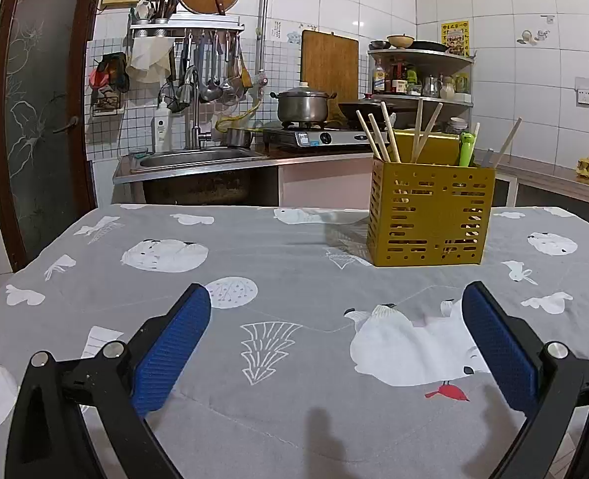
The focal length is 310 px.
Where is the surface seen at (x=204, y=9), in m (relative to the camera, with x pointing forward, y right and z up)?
(1.194, -0.511, 1.142)

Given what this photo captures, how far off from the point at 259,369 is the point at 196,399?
54mm

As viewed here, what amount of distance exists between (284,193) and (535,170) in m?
1.170

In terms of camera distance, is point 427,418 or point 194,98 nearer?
point 427,418

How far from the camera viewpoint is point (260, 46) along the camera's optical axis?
1.419 metres

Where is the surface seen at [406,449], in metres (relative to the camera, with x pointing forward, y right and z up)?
(0.145, 0.062, -0.130)

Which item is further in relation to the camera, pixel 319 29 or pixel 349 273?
pixel 319 29

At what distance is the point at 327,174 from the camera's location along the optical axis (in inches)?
51.33

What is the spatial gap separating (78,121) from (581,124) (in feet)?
8.861

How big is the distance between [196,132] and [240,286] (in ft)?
4.171

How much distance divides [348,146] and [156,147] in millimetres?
931

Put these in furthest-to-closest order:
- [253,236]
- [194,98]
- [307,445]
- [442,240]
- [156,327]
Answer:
1. [194,98]
2. [253,236]
3. [442,240]
4. [307,445]
5. [156,327]

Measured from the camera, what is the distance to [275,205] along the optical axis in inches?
48.09

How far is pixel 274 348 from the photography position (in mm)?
239

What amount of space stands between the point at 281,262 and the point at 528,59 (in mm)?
1999

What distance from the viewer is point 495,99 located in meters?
1.527

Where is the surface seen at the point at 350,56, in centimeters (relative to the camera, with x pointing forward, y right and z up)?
(169.1, 33.7, 117.0)

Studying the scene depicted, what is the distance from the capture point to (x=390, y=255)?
36.3 centimetres

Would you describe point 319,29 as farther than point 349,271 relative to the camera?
Yes

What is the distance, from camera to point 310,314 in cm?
28.3

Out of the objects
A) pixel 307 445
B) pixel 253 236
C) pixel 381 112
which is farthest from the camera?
pixel 381 112

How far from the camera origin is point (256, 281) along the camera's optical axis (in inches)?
13.25

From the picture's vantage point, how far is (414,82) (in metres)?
1.751
